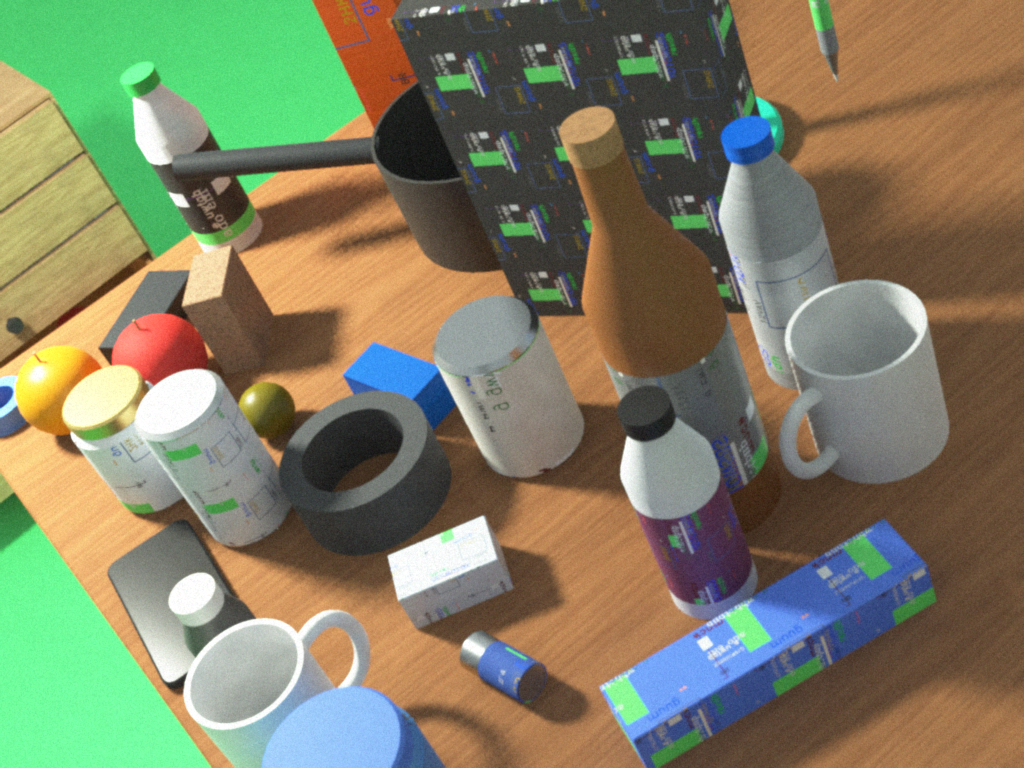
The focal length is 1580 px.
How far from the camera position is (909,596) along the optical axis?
894mm

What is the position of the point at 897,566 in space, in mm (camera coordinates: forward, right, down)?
(890, 217, 103)

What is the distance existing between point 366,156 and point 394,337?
152mm

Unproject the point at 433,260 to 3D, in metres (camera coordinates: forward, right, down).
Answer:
(1.286, -0.064, -0.100)

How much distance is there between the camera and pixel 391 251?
131.9 cm

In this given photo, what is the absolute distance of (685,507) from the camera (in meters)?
0.881

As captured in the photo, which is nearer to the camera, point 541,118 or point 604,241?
point 604,241

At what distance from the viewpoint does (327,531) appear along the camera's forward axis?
107.3 centimetres

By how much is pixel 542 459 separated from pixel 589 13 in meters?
0.296

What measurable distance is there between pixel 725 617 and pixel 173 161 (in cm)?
63.8

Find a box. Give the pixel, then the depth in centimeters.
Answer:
(769, 643), 88.2 centimeters

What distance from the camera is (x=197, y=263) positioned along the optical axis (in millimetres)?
1257

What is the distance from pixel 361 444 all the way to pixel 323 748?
35.3cm

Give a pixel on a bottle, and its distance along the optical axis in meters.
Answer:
(184,133), 1.314 meters

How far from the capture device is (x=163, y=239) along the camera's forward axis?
10.055 ft

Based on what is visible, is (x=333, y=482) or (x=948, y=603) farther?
(x=333, y=482)

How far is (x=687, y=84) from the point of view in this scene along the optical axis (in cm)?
98.9

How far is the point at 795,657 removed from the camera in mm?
883

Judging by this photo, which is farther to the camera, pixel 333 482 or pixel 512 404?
pixel 333 482
